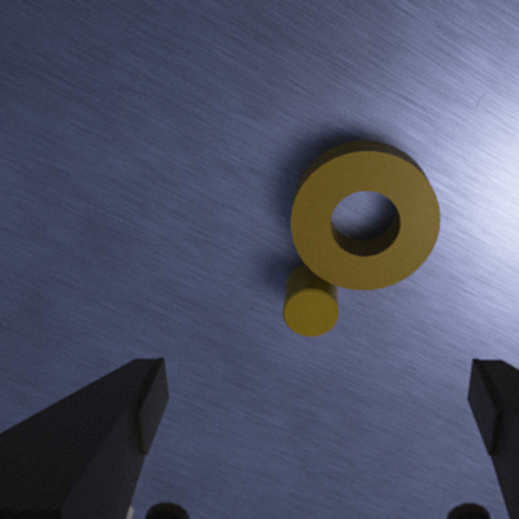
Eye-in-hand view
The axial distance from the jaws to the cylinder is one hundred forty millimetres.
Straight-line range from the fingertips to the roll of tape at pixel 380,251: one hundred fifty-seven millimetres.
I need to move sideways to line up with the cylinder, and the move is four millimetres to the left.
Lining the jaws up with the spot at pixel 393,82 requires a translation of thirty-three millimetres to the right and thirty-nine millimetres up.
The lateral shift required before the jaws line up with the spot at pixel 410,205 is forty-one millimetres to the right.
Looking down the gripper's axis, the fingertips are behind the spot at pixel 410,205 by one hundred forty-seven millimetres.
